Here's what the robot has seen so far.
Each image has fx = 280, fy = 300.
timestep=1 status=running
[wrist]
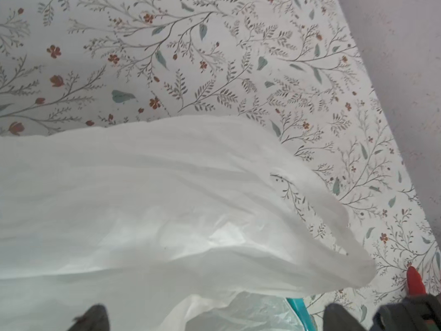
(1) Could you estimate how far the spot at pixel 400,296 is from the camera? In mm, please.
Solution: 491 mm
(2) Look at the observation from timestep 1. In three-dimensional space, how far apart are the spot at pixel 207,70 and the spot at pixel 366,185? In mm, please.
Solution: 347 mm
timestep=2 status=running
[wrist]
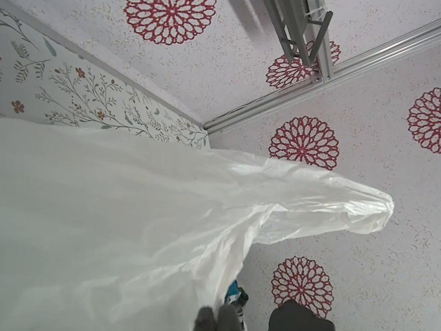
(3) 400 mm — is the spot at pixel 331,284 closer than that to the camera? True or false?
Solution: False
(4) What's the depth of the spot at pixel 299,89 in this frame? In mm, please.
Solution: 850 mm
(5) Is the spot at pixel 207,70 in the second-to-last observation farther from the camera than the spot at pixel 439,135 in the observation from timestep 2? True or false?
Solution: False
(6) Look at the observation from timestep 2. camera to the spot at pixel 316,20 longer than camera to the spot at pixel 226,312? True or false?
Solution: True
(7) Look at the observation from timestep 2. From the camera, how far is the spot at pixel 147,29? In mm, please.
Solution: 539 mm
